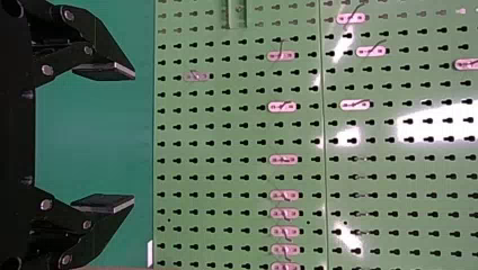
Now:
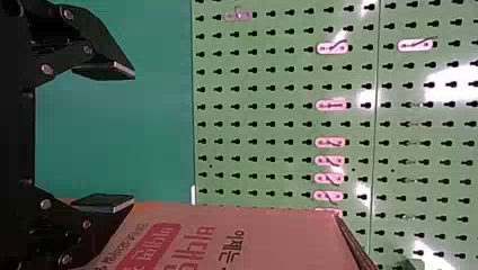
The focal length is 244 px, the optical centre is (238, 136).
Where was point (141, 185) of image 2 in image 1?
hidden
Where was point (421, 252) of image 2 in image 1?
out of view
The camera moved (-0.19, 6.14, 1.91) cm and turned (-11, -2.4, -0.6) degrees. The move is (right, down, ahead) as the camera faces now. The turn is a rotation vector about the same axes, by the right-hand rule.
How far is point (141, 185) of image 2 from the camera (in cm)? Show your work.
In image 1: hidden, so can't triangulate
Estimated depth ≈ 71.0 cm
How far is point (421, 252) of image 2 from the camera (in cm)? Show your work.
In image 1: out of view, so can't triangulate
Estimated depth ≈ 60.2 cm
